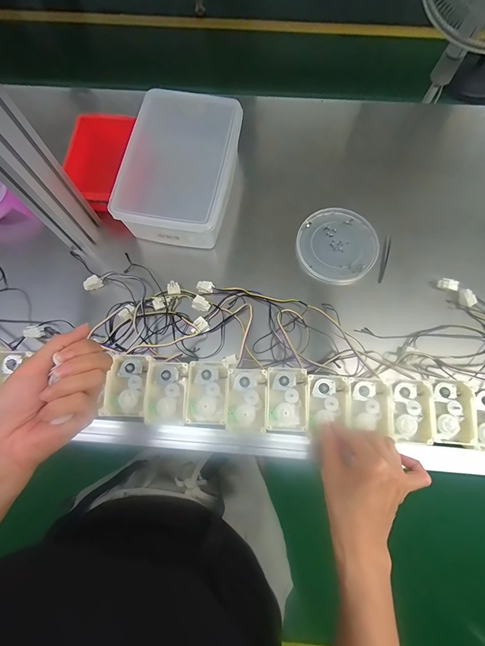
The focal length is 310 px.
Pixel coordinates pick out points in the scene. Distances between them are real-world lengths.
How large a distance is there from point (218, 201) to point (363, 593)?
550 millimetres

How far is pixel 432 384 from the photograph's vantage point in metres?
0.40

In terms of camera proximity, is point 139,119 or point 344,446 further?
point 139,119

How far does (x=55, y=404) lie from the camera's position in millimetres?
248

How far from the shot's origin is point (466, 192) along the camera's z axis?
42.65 inches

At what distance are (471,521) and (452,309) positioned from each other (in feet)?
1.30

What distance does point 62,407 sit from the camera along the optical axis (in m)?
0.25

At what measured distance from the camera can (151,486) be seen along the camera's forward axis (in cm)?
41.8

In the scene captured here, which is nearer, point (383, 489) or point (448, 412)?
point (383, 489)

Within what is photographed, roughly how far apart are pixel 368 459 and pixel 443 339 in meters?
0.39

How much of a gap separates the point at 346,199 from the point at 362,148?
0.430 ft

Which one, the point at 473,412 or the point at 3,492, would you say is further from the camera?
the point at 473,412

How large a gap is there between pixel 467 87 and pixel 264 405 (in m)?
2.07

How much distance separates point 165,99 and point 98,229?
278mm

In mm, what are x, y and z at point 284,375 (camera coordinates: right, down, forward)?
(55, 68, 403)

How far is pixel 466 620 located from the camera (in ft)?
1.65

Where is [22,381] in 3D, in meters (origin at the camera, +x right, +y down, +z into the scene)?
(-0.177, 0.047, 0.248)

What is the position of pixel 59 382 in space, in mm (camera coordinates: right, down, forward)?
(-149, 49, 252)

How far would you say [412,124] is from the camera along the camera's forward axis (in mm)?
825

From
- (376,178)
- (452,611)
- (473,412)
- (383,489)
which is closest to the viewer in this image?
(383,489)

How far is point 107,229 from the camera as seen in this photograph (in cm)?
63.4

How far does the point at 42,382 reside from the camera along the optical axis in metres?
0.25

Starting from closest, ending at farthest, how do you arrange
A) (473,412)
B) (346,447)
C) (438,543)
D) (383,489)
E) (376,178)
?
(383,489), (346,447), (473,412), (438,543), (376,178)
